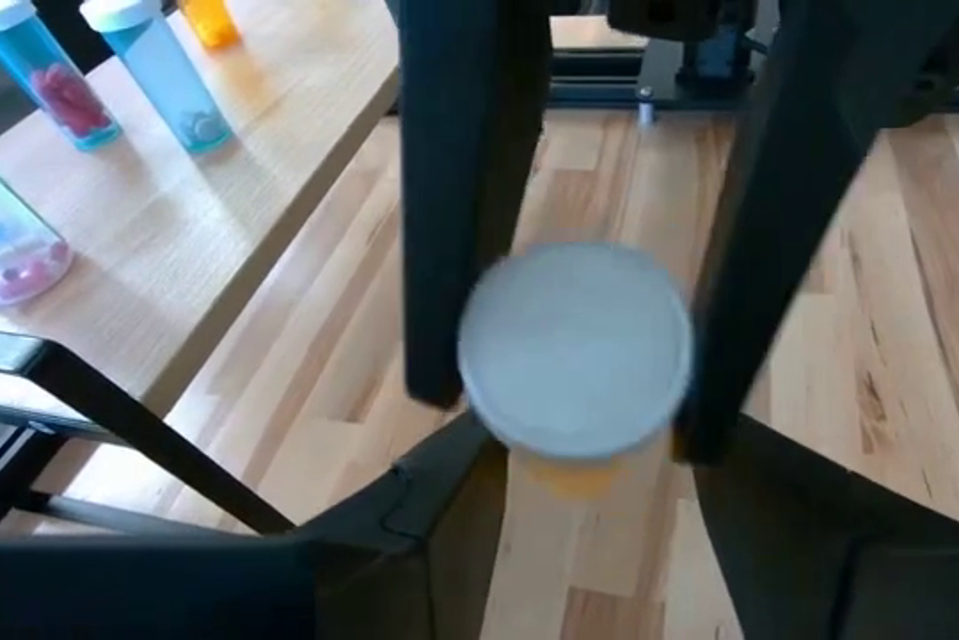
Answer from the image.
Q: Which side of the yellow bottle at (224, 36) do I put my fingers on to slide it closer to the gripper, right or left, in the camera view?
A: Left
Q: If the arms must not cross, with one working from the image's left and the other from its right, which object goes to the right arm, the yellow bottle at (224, 36) or the white cap at (576, 328)?
A: The white cap
Q: Calling sorted(objects, key=lambda o: o.y) on pixel coordinates with y pointing down, which is last, the white cap at (576, 328) or the yellow bottle at (224, 36)?
A: The white cap
